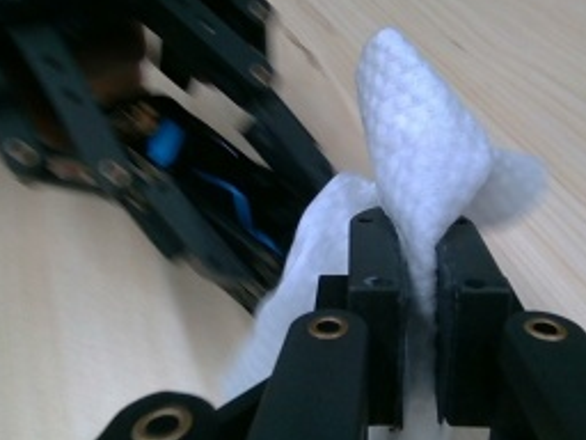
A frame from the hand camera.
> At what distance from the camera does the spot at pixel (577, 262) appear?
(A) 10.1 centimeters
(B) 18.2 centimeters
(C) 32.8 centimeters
B
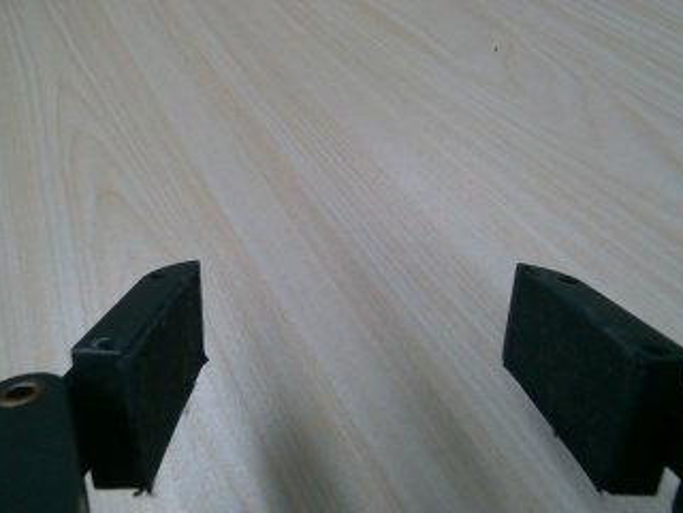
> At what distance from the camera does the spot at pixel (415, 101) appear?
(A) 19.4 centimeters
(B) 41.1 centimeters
A
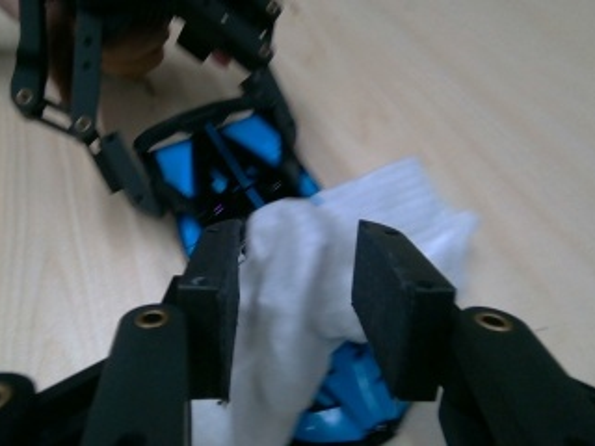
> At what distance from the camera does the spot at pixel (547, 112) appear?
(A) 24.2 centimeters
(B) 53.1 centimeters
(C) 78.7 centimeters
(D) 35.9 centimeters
A
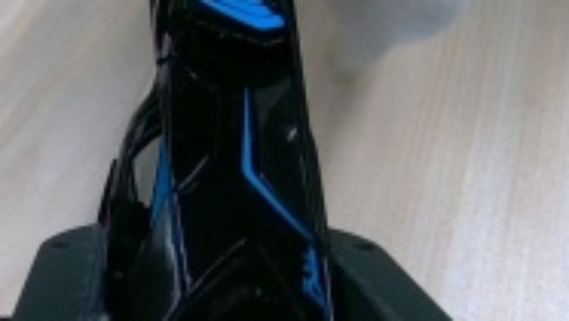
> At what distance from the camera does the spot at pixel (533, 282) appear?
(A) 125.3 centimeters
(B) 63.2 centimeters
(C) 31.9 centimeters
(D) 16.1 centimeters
D
